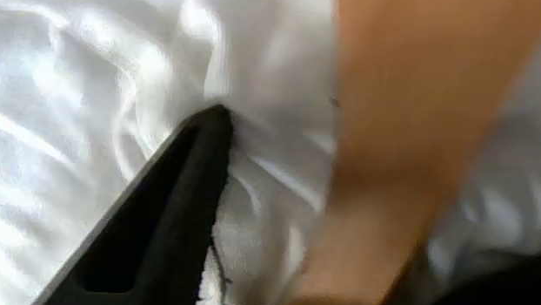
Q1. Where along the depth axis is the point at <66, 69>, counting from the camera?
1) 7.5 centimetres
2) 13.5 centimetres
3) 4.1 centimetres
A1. 2

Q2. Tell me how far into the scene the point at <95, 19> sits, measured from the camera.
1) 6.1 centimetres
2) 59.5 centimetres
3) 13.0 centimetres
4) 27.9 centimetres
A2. 3

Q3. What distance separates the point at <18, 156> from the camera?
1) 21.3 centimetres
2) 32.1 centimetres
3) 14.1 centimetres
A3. 3

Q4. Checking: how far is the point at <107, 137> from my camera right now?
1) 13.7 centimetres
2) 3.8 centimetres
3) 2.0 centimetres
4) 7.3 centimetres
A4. 1

